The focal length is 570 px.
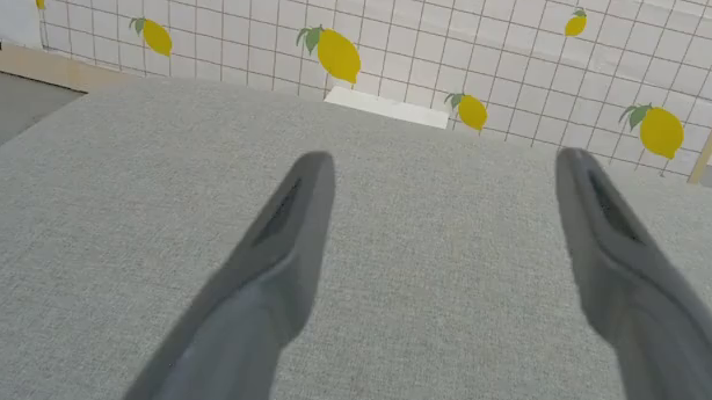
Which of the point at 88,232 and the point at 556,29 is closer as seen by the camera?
the point at 88,232

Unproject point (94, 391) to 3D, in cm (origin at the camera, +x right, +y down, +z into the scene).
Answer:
(-11.0, 8.0, 26.4)

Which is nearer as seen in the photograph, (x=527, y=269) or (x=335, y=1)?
(x=527, y=269)

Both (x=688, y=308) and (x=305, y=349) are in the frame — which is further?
(x=305, y=349)

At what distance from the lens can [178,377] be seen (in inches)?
2.69

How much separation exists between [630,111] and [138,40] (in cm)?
91.2

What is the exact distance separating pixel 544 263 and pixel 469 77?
0.672 m

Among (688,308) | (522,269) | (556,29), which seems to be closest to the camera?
(688,308)

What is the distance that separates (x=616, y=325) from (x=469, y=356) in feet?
0.729

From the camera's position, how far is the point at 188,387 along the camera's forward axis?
68 millimetres

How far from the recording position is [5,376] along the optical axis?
268 mm

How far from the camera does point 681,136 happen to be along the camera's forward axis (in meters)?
0.931

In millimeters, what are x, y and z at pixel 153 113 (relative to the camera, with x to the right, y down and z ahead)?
(-162, -72, 472)

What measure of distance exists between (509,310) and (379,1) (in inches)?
28.73

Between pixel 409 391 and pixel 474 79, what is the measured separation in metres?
0.774

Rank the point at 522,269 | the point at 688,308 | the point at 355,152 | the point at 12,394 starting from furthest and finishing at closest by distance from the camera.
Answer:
1. the point at 355,152
2. the point at 522,269
3. the point at 12,394
4. the point at 688,308

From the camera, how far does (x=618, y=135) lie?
959 mm

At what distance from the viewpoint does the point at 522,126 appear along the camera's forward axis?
99.1cm

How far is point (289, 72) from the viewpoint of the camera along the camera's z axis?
1.045 m

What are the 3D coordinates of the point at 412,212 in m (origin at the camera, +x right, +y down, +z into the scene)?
(0.038, 0.008, 0.378)

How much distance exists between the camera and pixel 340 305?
1.016ft

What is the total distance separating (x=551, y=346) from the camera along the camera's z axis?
0.296m

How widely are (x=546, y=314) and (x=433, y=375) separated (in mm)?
78
